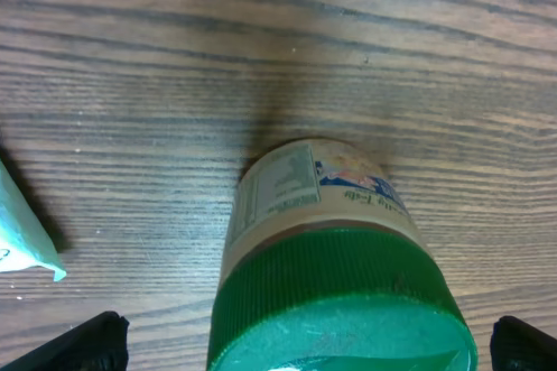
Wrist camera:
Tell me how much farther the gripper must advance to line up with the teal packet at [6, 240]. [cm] 3.8 cm.
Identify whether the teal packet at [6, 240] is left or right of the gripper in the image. Left.
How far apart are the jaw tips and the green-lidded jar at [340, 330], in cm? 2.2 cm.
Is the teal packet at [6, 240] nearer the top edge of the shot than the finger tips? Yes.
